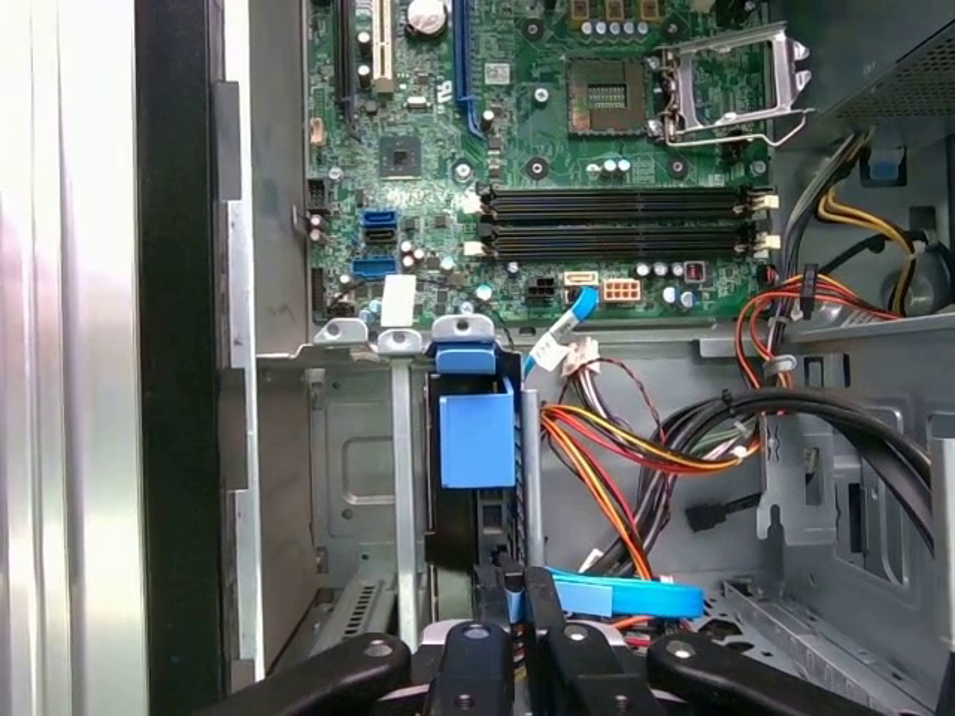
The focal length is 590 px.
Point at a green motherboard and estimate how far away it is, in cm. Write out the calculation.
Pixel: (415, 152)
Edges: (309, 162), (769, 162)
Size in the image = 769 - 309 = 460 px
Actual size ≈ 24.5 cm
Depth = focal length * actual size / size in the image = 590 * 24.5 / 460 = 31.4 cm
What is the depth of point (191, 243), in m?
0.15
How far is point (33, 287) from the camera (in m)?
0.32
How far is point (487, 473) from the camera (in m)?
0.17
